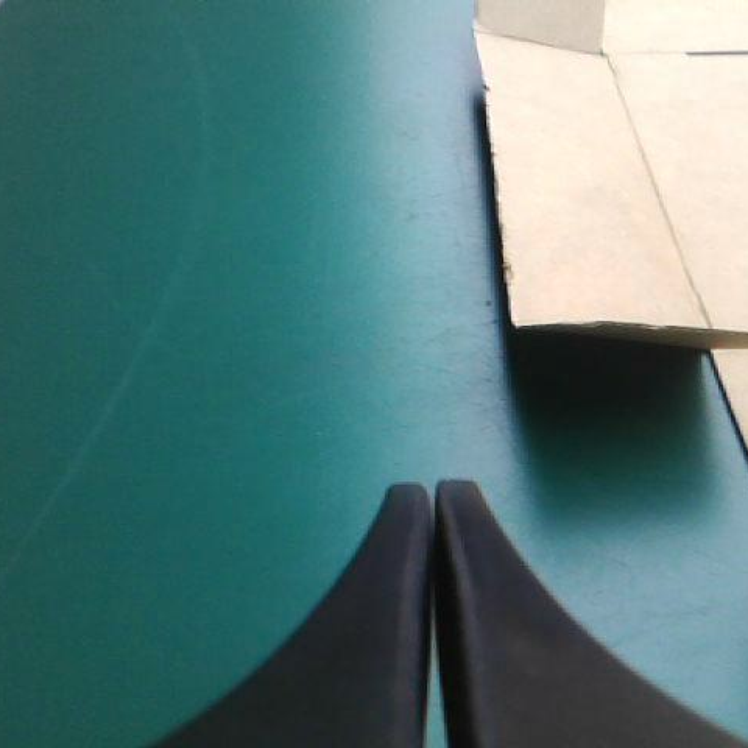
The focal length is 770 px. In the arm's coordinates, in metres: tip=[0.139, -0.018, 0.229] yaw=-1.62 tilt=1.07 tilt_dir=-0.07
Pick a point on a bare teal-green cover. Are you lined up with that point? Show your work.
Bare teal-green cover: at (169, 312)
Where the gripper would land if it went straight down: below the image
Error right in the image ≈ -0.115 m
Error up in the image ≈ 0.197 m
Image right, in the arm's axes = (cos(yaw), sin(yaw)) = (cos(-1.62), sin(-1.62)) = (-0.049, -0.999)
Image up, in the arm's axes = (-sin(yaw), cos(yaw)) = (0.999, -0.049)
Move = error right · image right + error up · image up = -0.115 · (-0.049, -0.999) + 0.197 · (0.999, -0.049) = (0.202, 0.105) m
Target = tip + move = (0.139, -0.018) + (0.202, 0.105) = (0.341, 0.087) m
Length of the move = √(0.202² + 0.105²) = 0.228 m
Lined up (within 0.02 m)? 0.228 ≥ 0.02, so no
